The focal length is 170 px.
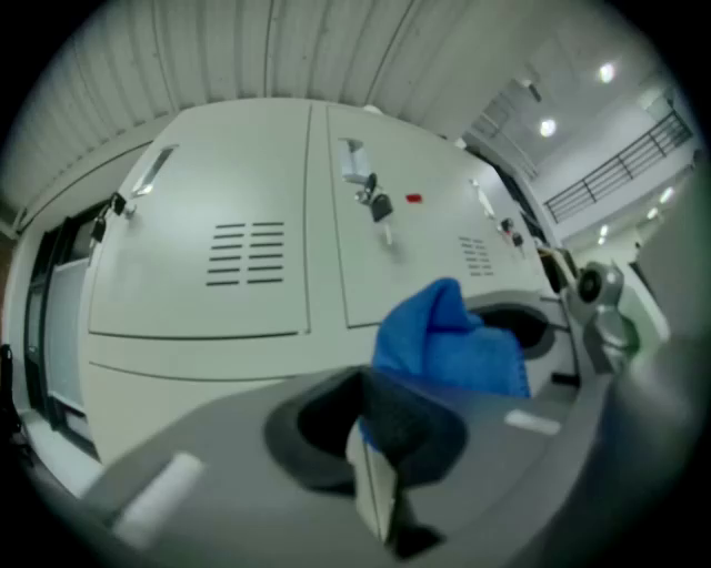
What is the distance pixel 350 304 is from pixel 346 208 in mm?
105

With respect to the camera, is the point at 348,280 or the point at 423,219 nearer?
the point at 348,280

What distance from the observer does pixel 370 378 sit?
0.095 m

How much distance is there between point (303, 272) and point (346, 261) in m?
0.040

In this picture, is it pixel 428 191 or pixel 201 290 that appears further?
pixel 428 191

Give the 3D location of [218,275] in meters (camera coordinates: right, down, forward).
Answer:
(-0.115, -0.007, 0.116)

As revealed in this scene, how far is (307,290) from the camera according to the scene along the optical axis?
135mm

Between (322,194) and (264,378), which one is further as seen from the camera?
(322,194)

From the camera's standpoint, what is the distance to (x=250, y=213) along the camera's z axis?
0.139 metres

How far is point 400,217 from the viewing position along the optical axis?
0.627 feet

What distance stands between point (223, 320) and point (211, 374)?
4.4cm

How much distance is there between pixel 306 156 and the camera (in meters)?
0.180

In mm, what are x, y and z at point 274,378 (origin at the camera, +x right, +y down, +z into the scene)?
(-61, 71, 108)

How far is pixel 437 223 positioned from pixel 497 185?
0.423 m

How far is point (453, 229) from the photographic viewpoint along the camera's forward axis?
0.219 m

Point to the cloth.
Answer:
(451, 340)

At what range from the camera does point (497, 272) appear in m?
0.228

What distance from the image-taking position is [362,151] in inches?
8.45
